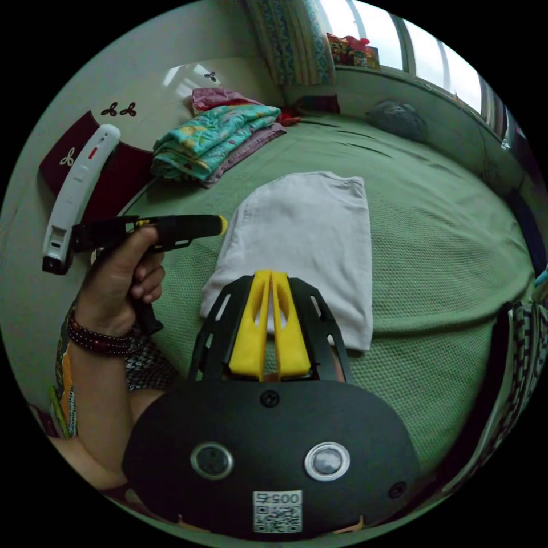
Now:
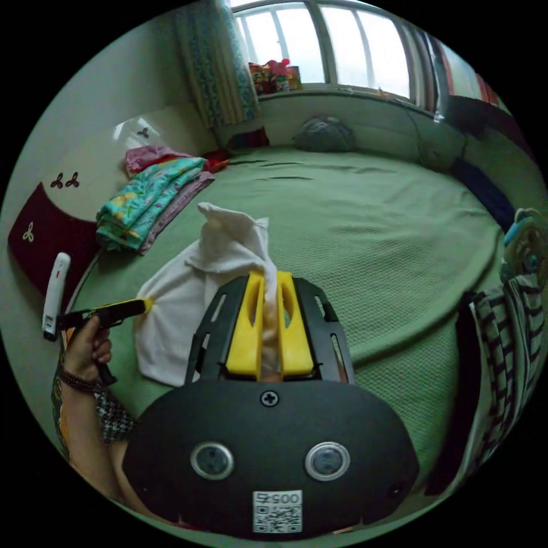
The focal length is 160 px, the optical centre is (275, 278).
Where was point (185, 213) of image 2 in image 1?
[257, 156]
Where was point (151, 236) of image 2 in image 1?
[220, 170]
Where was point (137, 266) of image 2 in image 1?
[202, 197]
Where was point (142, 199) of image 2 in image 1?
[216, 132]
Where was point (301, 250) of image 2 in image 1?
[393, 218]
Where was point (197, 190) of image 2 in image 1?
[269, 138]
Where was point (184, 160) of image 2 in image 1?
[258, 106]
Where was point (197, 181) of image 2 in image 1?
[269, 129]
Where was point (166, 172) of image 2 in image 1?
[243, 113]
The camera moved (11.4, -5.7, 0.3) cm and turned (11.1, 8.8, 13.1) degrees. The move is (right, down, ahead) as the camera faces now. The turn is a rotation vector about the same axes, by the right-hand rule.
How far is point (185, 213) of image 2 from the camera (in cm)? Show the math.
Same point in image 1: (257, 156)
Lens distortion: too large to triangulate
Estimated depth ≈ 52.3 cm
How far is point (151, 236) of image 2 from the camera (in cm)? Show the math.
Same point in image 1: (220, 170)
Lens distortion: too large to triangulate
Estimated depth ≈ 44.0 cm
